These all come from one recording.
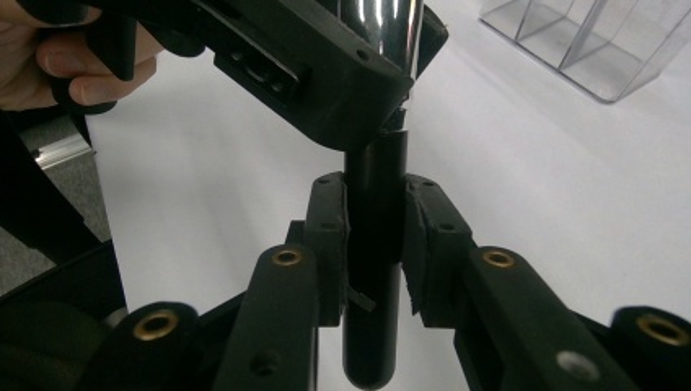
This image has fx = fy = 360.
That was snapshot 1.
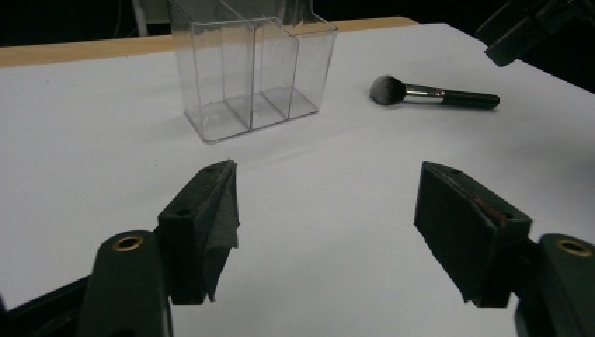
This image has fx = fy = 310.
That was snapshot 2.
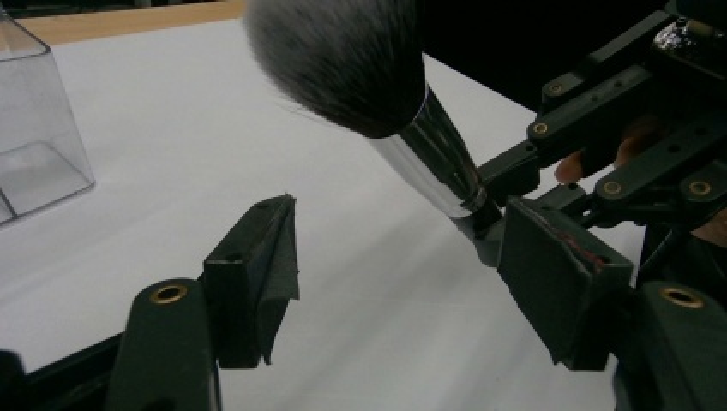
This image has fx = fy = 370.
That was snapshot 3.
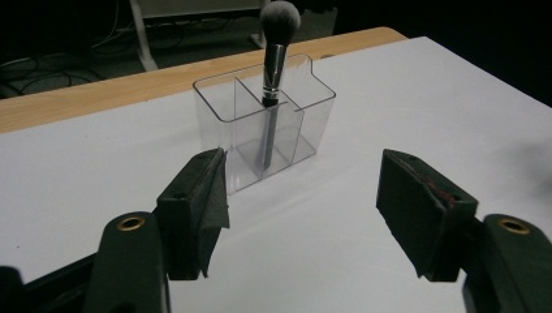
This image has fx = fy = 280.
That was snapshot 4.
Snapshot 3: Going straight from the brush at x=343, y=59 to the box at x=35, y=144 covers 7.8 inches.
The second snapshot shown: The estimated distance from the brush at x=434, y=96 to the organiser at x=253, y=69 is 8.9 inches.
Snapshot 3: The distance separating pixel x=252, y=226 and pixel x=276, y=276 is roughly 0.5 inches.
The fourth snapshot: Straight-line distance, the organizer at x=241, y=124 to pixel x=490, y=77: 21.2 inches.
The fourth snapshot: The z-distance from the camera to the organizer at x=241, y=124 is 8.9 inches.
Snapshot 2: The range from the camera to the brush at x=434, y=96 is 13.9 inches.
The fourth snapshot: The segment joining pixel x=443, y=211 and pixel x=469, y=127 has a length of 17.1 inches.
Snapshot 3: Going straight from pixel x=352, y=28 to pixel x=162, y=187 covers 8.6 inches.
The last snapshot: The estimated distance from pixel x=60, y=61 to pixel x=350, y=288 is 73.5 inches.
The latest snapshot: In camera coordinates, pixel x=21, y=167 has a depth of 11.2 inches.
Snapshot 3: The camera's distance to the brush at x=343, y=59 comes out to 2.8 inches.
